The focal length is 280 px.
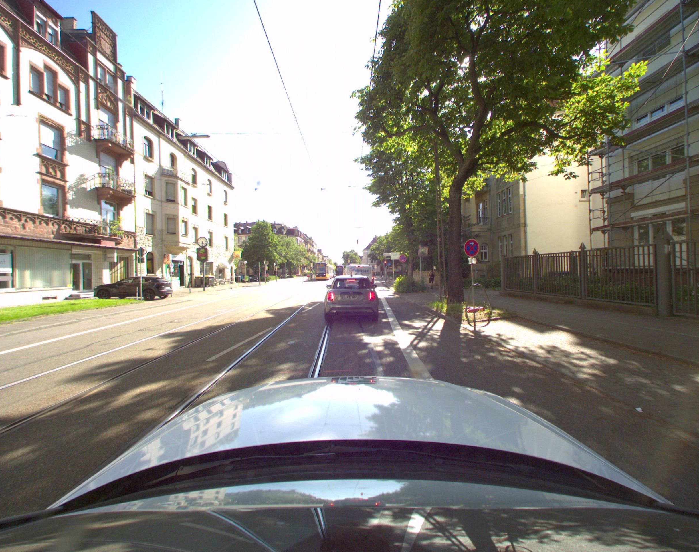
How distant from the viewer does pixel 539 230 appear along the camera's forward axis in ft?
73.1

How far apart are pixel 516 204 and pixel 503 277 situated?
37.5 ft

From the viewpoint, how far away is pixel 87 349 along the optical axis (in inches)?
241

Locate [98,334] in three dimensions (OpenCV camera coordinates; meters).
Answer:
(-6.99, 1.60, 7.78)

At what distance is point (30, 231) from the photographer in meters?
15.5

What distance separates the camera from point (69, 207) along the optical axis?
17.8 metres

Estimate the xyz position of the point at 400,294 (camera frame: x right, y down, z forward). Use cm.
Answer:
(363, 125, 1960)

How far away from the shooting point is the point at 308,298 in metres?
16.5

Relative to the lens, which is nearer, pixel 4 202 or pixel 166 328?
pixel 166 328

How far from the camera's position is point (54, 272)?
16.9m

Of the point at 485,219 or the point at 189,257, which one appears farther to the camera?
the point at 189,257

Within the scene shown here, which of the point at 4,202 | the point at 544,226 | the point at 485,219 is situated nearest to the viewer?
the point at 4,202

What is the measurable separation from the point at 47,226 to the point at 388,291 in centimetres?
2231

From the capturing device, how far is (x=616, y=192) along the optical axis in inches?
568

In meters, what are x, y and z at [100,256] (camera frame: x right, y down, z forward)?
(-18.08, -1.38, 20.14)

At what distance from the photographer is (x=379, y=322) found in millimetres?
8406

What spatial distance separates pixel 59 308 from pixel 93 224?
933 cm

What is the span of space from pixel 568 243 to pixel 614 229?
8.61 m

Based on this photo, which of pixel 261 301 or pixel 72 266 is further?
pixel 72 266

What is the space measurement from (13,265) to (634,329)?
25708 millimetres

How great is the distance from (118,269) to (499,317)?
87.1 ft

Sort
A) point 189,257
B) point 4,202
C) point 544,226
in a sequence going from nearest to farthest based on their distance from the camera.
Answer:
point 4,202 → point 544,226 → point 189,257

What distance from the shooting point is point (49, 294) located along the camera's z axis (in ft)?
54.2
